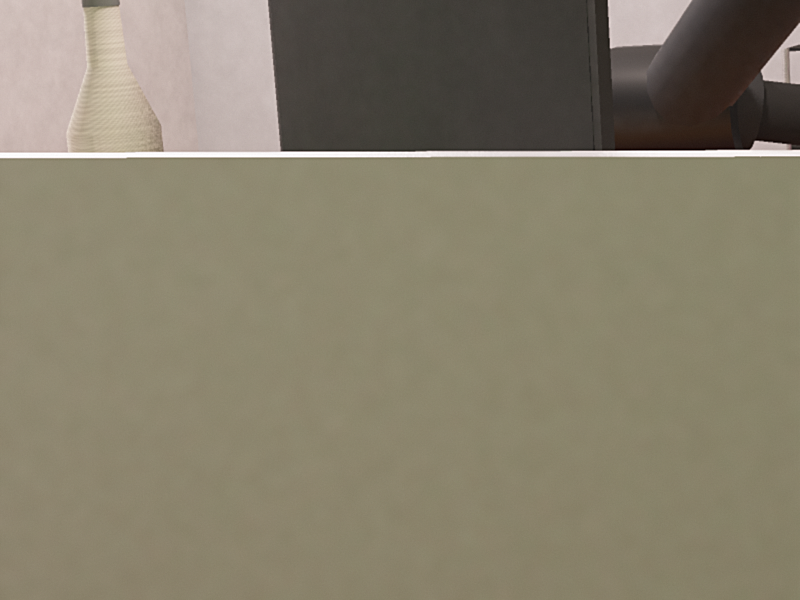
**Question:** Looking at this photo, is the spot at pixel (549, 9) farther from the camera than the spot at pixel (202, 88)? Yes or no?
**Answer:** No

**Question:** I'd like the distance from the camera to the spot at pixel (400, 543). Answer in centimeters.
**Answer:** 94.8 centimetres

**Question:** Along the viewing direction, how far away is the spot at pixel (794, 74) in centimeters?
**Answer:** 415.1 centimetres

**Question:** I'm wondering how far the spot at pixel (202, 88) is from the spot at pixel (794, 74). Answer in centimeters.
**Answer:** 170.6 centimetres

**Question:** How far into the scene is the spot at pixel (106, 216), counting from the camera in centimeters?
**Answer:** 101.4 centimetres

